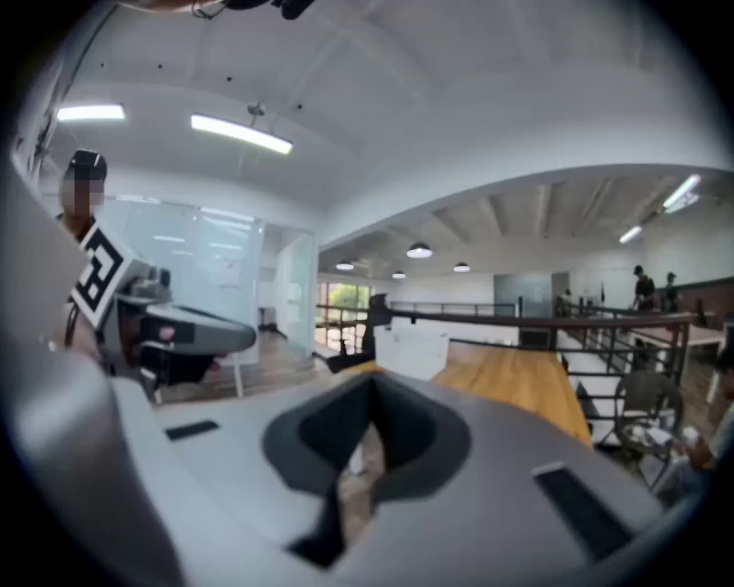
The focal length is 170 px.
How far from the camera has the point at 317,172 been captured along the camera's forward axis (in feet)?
9.691

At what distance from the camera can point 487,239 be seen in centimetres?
575.8

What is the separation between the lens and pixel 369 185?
2.369m

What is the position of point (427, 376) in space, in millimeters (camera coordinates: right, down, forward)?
(249, 392, 717)

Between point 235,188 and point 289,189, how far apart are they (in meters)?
0.978

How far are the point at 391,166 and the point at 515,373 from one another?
2563 millimetres

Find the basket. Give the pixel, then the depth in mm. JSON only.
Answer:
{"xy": [412, 351], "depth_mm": 759}

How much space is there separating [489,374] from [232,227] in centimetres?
346.7

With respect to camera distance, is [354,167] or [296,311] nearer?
[354,167]

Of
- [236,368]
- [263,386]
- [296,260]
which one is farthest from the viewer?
[296,260]

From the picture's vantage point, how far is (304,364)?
273.7 cm

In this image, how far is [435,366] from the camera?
0.754 meters

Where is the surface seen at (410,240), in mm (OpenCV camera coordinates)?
(1451, -1931, 6432)

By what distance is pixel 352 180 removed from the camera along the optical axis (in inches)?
106.70

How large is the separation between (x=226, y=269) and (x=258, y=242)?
0.678 meters

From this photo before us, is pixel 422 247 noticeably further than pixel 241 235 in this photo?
Yes

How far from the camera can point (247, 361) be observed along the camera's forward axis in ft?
7.712

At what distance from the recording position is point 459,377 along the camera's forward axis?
731 mm
